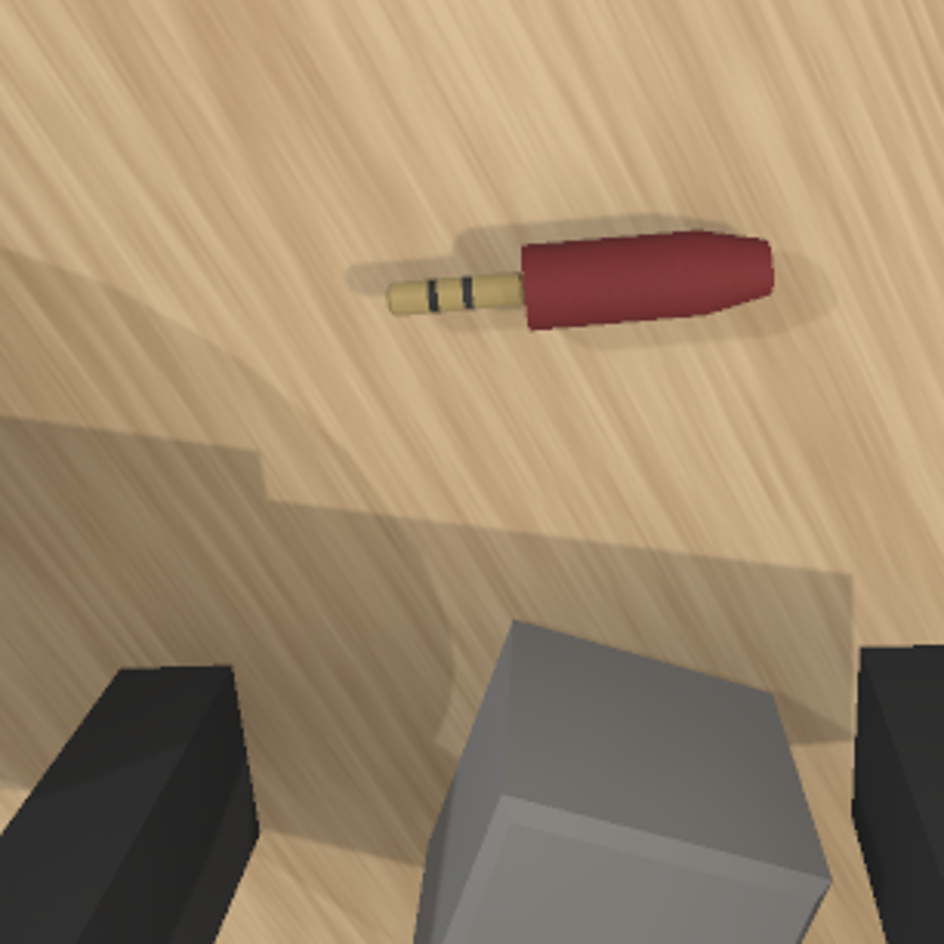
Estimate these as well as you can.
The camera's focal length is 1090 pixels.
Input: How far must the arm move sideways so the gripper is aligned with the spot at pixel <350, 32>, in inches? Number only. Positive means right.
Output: -0.7
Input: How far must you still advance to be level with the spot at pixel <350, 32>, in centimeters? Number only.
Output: 1.0
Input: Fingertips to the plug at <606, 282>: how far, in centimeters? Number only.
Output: 5.3
